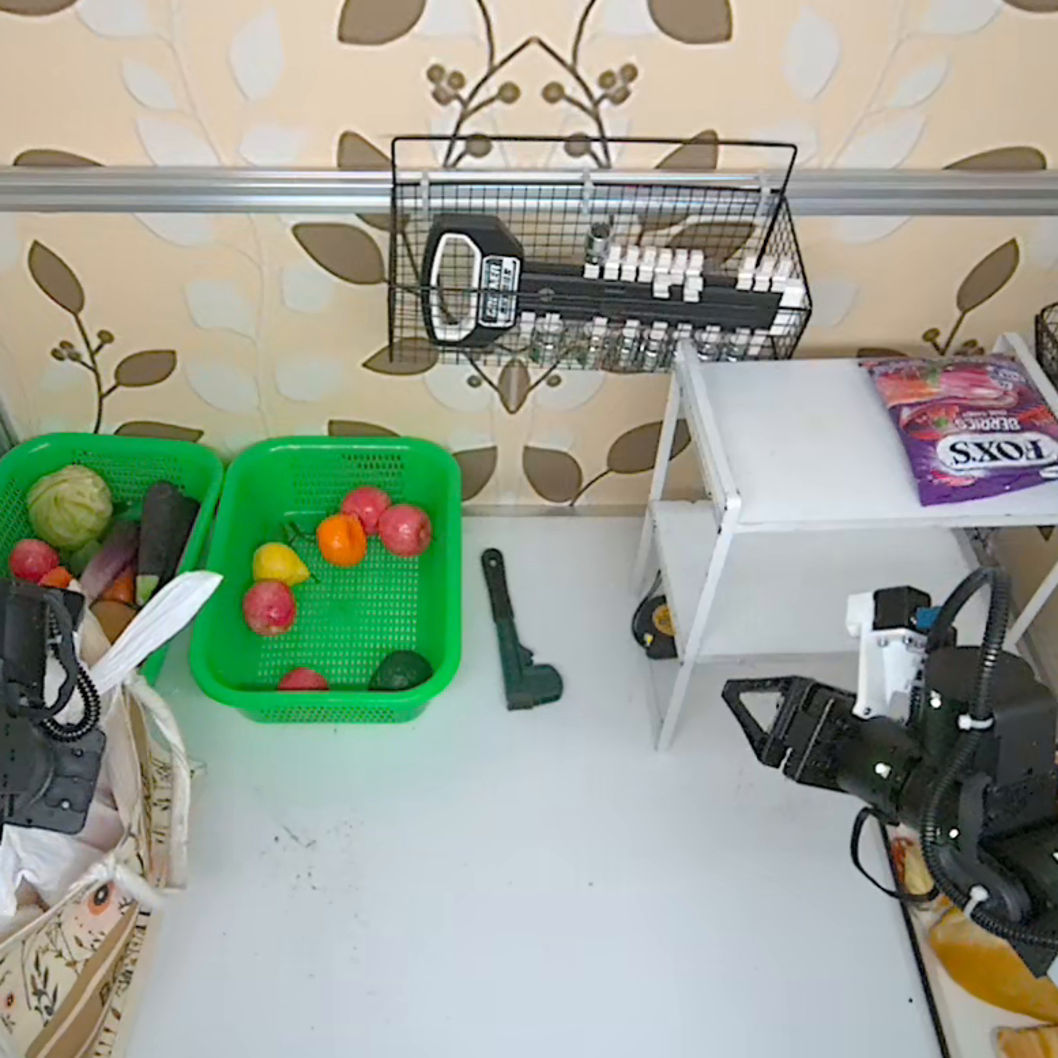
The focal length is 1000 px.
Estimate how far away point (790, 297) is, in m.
0.845
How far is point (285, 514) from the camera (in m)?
1.200
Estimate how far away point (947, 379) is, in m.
0.825
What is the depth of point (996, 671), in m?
0.535
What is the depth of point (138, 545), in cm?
109.9
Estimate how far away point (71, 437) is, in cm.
116.7
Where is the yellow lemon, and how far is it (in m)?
(274, 563), 1.110 m
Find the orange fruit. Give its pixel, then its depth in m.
(343, 542), 1.136 m
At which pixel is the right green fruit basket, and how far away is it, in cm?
(330, 569), 116.3 cm
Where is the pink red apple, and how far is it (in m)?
(406, 530), 1.130 m
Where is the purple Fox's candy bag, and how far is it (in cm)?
(968, 428), 78.8 cm
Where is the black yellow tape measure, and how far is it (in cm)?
(651, 625), 108.0 cm
